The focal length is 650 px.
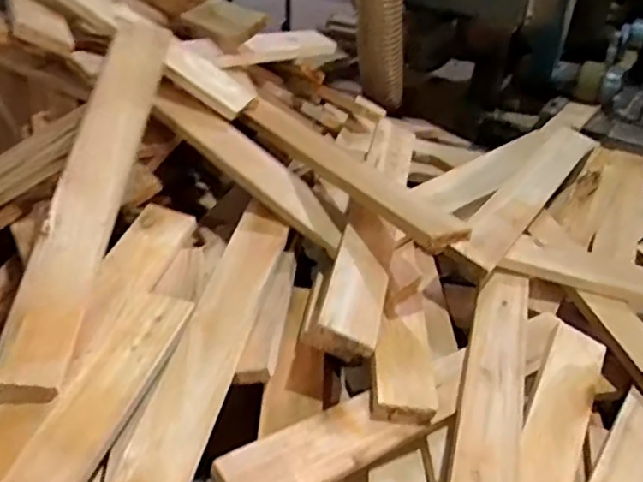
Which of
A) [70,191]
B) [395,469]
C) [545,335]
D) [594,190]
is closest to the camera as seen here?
[395,469]

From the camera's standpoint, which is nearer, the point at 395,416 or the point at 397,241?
the point at 395,416

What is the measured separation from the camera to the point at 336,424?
2.284 feet

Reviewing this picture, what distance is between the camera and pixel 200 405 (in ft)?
2.18

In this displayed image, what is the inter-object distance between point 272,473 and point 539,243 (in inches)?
23.82

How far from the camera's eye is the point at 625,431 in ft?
2.56

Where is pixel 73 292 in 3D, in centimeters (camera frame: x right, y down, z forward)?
(-27.1, 5.6, 71.5)

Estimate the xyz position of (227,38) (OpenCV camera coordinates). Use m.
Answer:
(-0.164, -0.352, 1.142)

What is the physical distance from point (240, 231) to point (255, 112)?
24.5 cm

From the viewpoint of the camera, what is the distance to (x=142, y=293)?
797mm

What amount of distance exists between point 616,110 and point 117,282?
1.60m

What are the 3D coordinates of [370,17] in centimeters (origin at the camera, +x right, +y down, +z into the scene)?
(13.6, -62.2, 181.4)

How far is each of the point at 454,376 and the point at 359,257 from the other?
0.612 ft

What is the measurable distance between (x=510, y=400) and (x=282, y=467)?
0.932 feet

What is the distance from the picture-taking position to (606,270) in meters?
1.04

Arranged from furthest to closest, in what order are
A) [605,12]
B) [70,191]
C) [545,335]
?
[605,12] > [545,335] > [70,191]

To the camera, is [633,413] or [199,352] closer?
[199,352]

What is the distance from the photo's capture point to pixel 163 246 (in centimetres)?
83.8

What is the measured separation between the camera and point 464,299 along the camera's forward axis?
3.136 ft

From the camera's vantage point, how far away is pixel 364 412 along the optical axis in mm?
714

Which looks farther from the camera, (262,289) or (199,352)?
(262,289)

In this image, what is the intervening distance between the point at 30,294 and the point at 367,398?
0.39 metres

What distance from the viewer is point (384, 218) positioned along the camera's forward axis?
85.9 cm
